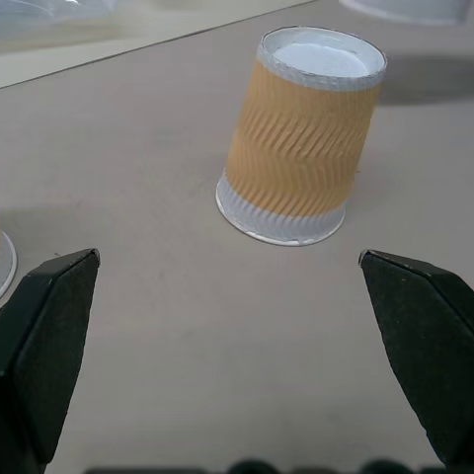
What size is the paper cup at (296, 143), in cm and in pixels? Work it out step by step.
Real span ≈ 10.3 cm
Opposite edges: (269, 241), (328, 30)
Span in pixels = √((328 - 269)² + (241 - 30)²) = 219 px
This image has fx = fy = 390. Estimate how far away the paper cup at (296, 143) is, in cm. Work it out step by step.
Depth = focal length · real span / span in pixels = 390 · 10.3 / 219 = 18.3 cm
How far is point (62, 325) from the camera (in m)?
0.075
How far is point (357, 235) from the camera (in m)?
0.215
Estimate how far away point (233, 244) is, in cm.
20.7
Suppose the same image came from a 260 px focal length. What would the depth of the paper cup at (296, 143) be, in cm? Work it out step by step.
Depth = focal length · real span / span in pixels = 260 · 10.3 / 219 = 12.2 cm
